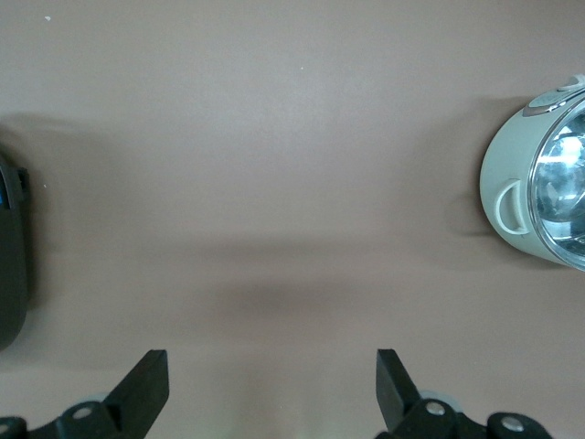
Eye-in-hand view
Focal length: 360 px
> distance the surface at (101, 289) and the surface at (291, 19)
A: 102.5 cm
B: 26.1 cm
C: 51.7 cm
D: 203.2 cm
C
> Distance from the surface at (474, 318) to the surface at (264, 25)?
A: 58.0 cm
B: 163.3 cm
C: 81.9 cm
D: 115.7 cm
A
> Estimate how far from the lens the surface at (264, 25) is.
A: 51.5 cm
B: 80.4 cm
A
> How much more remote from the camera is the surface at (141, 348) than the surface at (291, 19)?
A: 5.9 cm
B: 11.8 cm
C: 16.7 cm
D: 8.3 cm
D
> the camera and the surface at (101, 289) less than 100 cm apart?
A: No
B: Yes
B
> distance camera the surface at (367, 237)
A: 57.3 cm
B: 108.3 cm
A
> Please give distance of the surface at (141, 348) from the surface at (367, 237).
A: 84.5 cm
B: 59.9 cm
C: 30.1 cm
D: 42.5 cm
D
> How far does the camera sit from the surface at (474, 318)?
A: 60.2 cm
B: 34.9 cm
A
